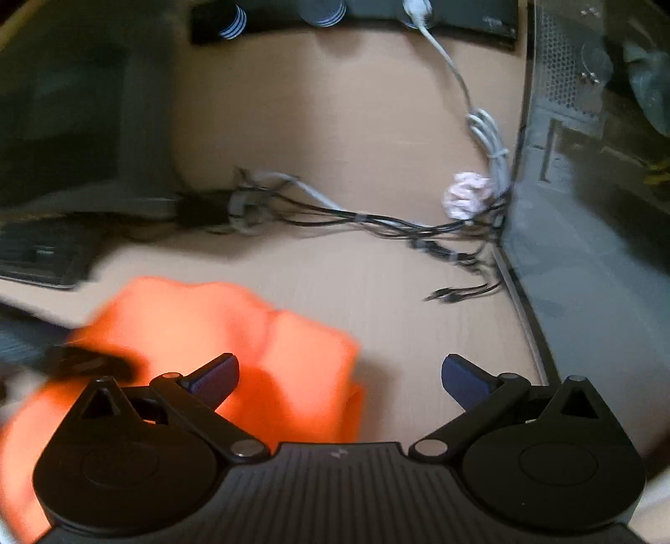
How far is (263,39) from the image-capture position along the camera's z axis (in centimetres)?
33.9

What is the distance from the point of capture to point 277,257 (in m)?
0.37

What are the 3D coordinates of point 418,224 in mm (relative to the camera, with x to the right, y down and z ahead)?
(112, -89, 429)

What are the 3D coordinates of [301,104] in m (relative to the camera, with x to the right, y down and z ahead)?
(-0.048, -0.253, 0.390)

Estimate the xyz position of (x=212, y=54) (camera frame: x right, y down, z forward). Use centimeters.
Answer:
(-18.0, -34.3, 35.3)

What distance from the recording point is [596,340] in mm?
160

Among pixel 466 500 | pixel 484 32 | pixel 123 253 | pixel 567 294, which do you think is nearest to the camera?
pixel 466 500

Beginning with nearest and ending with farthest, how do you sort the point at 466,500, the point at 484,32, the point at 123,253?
the point at 466,500 → the point at 484,32 → the point at 123,253

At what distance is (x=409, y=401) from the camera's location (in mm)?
217

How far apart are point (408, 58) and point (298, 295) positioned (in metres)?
0.33

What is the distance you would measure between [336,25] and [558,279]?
0.40m

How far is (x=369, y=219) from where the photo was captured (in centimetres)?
43.5

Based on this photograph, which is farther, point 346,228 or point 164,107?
point 346,228

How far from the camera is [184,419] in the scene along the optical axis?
0.07m

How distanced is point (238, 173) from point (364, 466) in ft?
1.58

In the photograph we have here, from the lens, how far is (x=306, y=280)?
13.16 inches

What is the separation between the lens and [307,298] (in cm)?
31.1

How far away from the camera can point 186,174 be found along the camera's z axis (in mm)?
468

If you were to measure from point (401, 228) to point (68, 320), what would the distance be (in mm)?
436

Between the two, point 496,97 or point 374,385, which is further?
point 496,97

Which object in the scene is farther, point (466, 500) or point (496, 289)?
point (496, 289)

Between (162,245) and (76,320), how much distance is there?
166mm
